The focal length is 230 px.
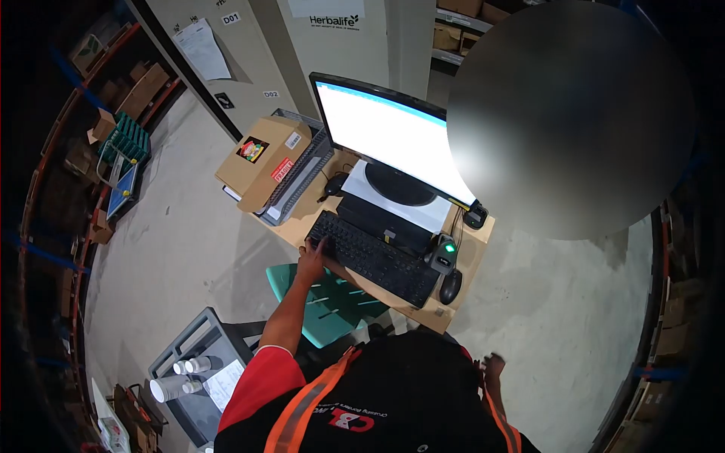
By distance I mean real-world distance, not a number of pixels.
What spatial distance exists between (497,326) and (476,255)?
0.930m

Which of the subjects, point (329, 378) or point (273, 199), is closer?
point (329, 378)

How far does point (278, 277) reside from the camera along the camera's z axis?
0.693 m

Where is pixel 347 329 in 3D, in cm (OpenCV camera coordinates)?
(-3.7, 37.3, 77.7)

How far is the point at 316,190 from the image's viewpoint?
826 millimetres

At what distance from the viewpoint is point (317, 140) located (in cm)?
72.9

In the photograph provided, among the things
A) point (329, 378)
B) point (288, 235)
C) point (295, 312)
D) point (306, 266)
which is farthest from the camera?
point (288, 235)

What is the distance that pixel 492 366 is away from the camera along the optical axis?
21.27 inches

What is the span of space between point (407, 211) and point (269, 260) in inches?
49.33

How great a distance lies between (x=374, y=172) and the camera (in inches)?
28.28

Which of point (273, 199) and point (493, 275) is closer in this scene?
point (273, 199)

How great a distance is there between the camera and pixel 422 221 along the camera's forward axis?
667 mm

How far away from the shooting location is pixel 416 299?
668mm

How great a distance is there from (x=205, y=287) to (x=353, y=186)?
1544 millimetres

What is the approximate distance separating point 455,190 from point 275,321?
21.43 inches

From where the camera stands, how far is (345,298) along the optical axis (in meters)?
1.039

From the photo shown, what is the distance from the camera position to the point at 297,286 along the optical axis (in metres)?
0.553

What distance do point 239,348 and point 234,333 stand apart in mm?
72

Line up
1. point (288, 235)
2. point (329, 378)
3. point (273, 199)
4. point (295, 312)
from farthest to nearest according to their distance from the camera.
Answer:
point (288, 235) > point (273, 199) > point (295, 312) > point (329, 378)

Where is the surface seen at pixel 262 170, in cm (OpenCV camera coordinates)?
(-28.1, -16.4, 63.0)

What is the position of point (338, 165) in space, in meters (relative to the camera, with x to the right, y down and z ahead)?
(-0.074, -0.230, 0.860)

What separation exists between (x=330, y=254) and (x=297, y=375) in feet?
1.468
